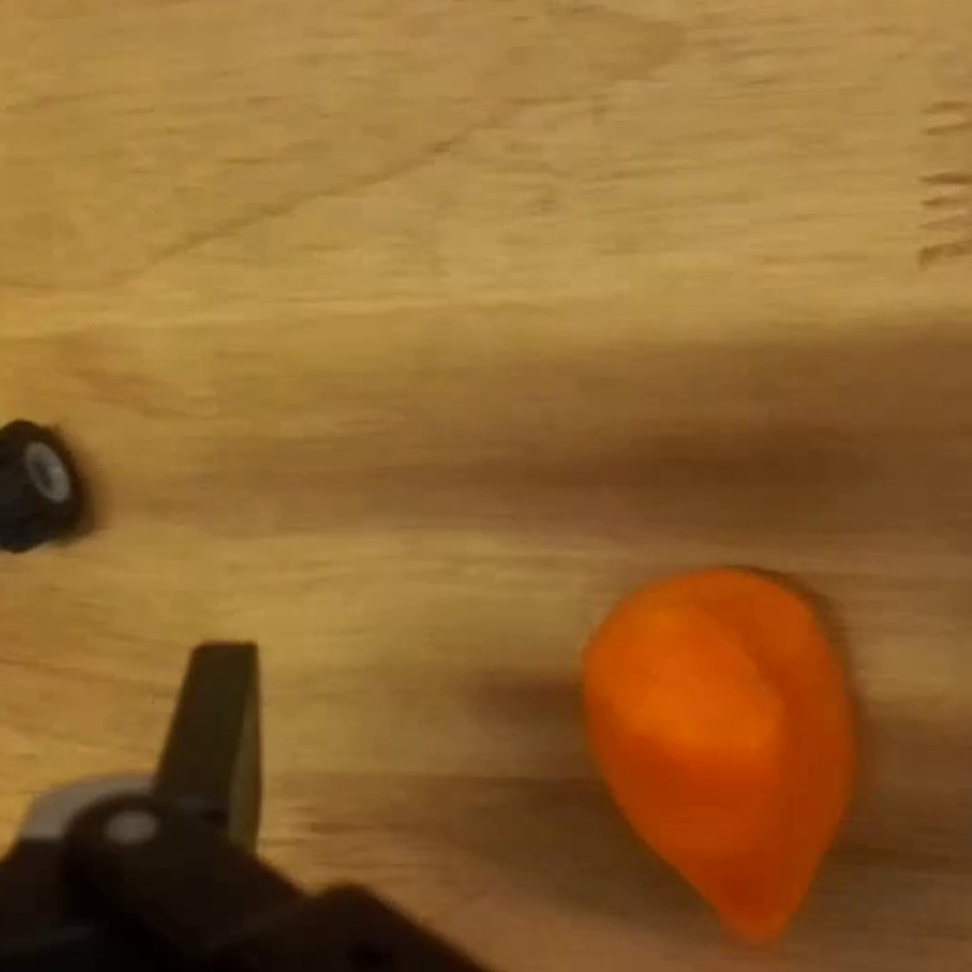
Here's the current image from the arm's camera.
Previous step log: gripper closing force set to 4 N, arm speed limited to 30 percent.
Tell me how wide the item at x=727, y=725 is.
Around 3.8 cm across.
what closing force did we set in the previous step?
The gripper closing force was set to 4 N.
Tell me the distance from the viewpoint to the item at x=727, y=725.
The camera is 18.0 cm from the item at x=727, y=725.
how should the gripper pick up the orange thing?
Close the jaws gently around its wider rounded part, keeping clear of the pointed tip.
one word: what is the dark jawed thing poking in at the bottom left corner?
Gripper
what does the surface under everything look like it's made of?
Wood, with visible grain
